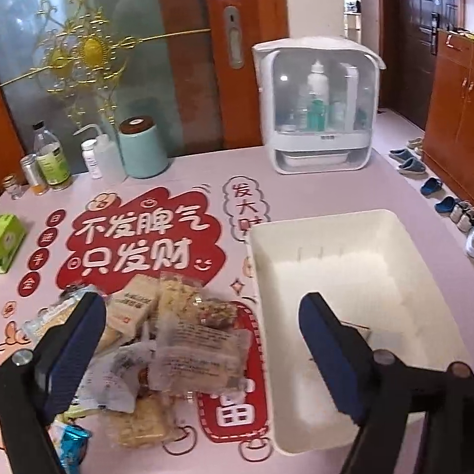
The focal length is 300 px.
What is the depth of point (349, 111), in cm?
55.9
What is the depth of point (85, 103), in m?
0.740
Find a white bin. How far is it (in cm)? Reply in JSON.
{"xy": [362, 261], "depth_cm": 45.2}
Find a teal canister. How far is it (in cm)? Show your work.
Location: (145, 159)
Edge pixels: (121, 154), (160, 140)
Size in the image = sqrt((160 - 121)^2 + (154 - 140)^2) = 41 px
Real size ≈ 10.2 cm
Distance = focal length * real size / size in the image = 300 * 10.2 / 41 = 74.6 cm
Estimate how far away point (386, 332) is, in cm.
34.7
